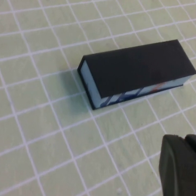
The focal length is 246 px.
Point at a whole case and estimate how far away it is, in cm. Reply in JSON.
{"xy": [136, 73], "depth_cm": 34.3}
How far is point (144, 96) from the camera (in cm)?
37.6
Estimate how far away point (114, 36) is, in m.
0.414
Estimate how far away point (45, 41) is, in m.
0.383
